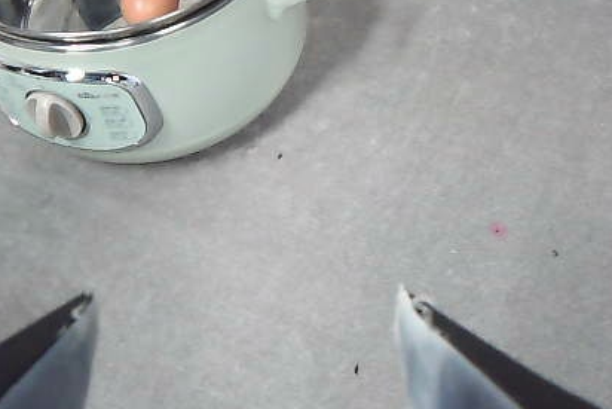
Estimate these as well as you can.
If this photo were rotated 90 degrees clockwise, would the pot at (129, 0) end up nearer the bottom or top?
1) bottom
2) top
2) top

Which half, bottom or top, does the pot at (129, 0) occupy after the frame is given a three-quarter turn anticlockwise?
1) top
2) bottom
1) top

